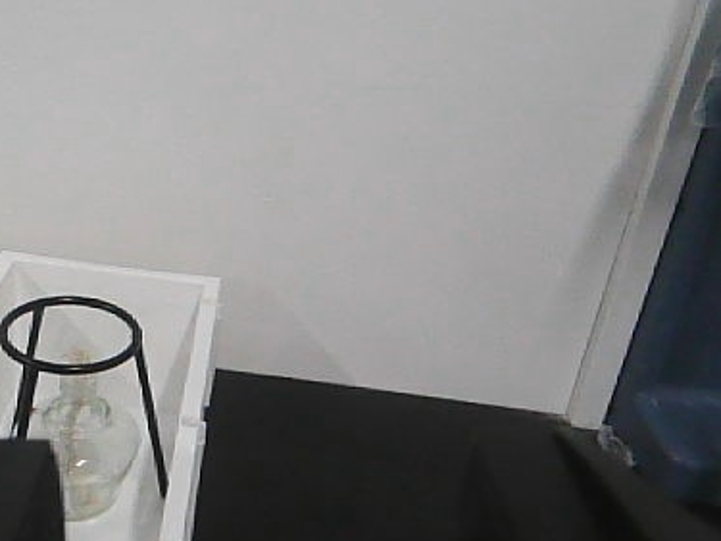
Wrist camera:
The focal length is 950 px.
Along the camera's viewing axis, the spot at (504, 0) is 64.5 cm out.
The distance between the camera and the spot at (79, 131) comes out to 66.8 cm.
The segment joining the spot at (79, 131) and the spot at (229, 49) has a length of 12.5 cm.
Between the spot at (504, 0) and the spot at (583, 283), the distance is 22.4 cm.
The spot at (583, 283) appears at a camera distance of 74.2 cm.
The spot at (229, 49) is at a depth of 64.8 cm.
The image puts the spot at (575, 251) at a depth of 73.0 cm.
